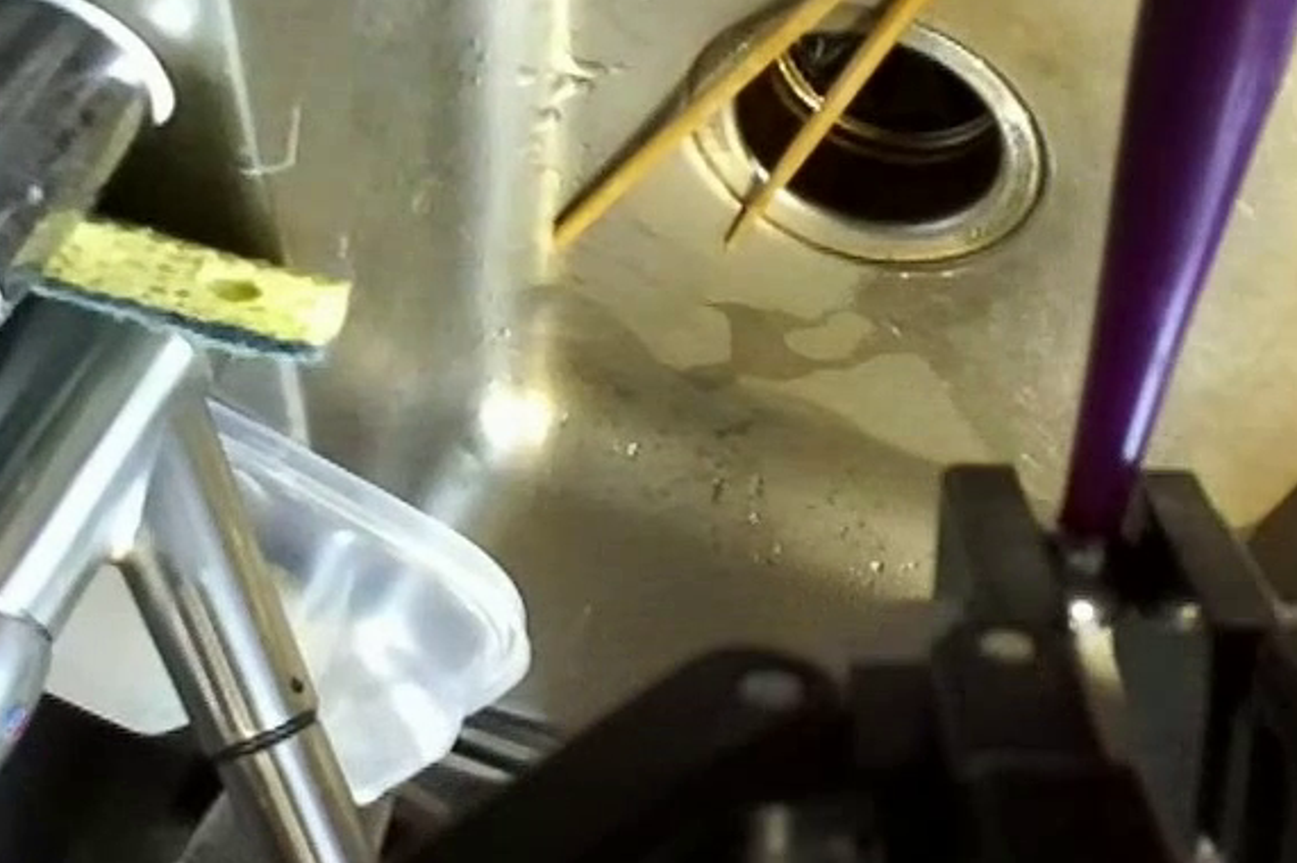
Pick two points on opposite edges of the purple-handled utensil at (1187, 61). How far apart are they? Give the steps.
Actual span ~ 1.2 cm
Edges: (1131, 47), (1281, 84)
Span in pixels = sqrt((1281 - 1131)**2 + (84 - 47)**2) = 154 px
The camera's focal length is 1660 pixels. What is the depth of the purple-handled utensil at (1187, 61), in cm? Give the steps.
Depth = focal length * actual span / span in pixels = 1660 * 1.2 / 154 = 12.9 cm
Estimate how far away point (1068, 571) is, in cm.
15.8
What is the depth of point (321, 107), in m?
0.425
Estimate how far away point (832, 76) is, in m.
0.523
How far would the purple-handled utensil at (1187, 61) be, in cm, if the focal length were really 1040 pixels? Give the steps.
Depth = focal length * actual span / span in pixels = 1040 * 1.2 / 154 = 8.1 cm
